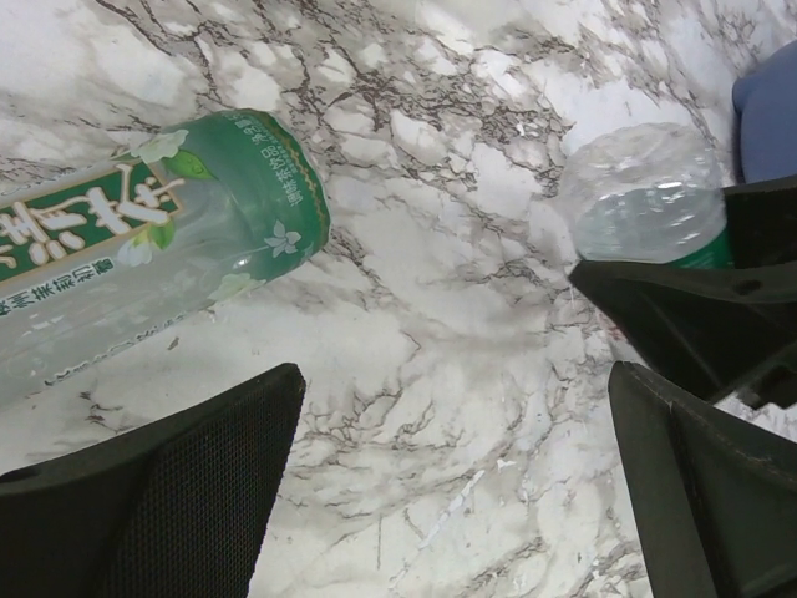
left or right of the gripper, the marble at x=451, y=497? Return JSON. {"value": "left"}
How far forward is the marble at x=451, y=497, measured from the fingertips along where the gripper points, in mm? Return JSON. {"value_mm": 42}
